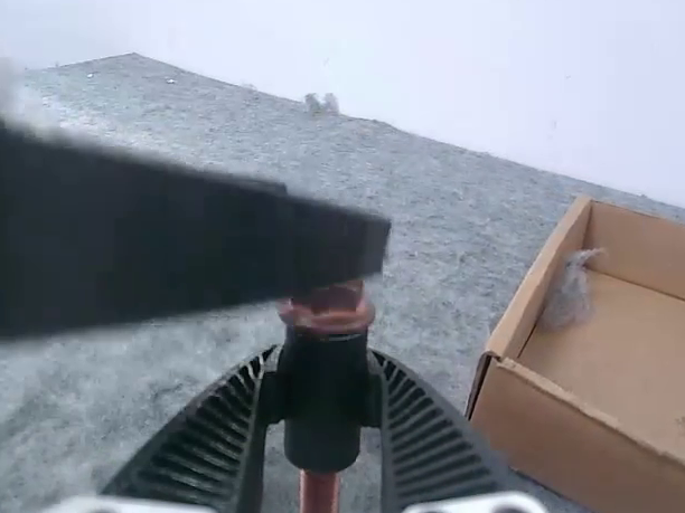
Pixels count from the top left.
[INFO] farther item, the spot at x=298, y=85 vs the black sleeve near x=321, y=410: the spot at x=298, y=85
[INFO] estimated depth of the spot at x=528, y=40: 17 inches
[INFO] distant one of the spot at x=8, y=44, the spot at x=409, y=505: the spot at x=8, y=44
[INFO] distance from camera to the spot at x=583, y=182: 17 inches
